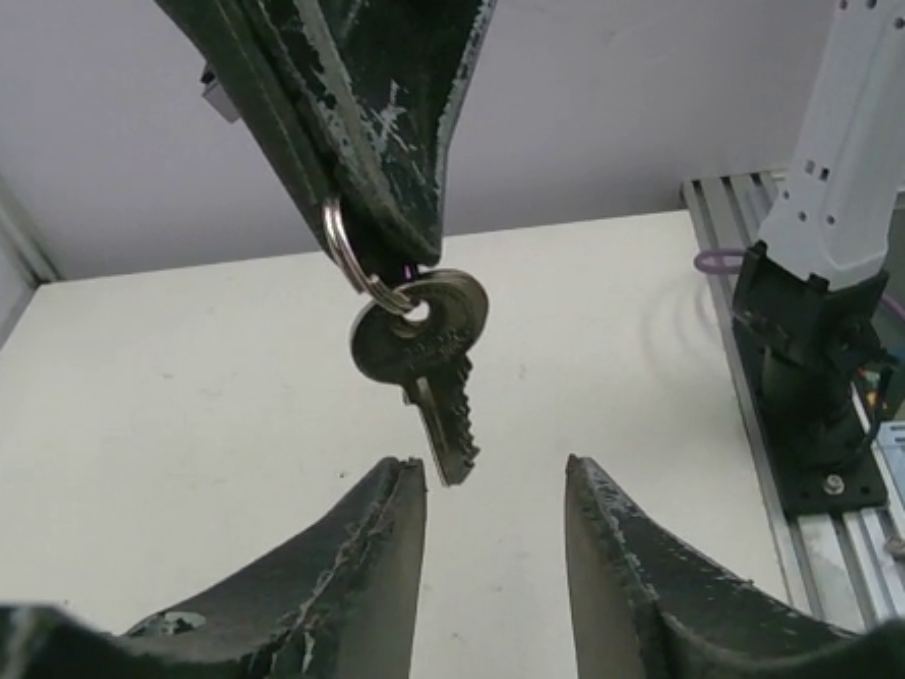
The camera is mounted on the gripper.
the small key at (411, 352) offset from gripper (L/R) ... left: 1.2 centimeters
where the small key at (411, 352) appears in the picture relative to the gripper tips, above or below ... above
